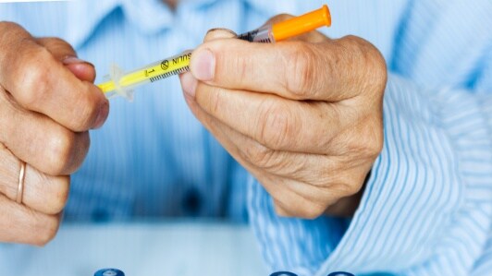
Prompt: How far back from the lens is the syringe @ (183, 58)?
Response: 54.6 cm

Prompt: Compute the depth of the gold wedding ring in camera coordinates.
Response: 59.8 cm

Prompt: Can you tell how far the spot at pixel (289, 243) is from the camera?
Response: 66.4 cm

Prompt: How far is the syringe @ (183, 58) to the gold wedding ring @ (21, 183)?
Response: 11.1 cm

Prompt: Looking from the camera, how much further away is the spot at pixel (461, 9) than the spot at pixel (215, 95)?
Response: 21.0 cm

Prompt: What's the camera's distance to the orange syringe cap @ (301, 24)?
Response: 52.5 cm

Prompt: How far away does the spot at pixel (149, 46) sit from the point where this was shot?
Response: 72.1 cm

